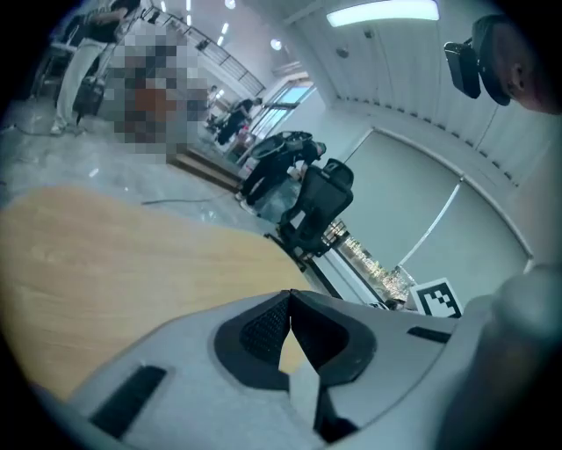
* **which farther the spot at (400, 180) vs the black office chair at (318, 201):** the spot at (400, 180)
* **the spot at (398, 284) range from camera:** 133.7 centimeters
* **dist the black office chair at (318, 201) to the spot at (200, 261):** 98.3 centimeters
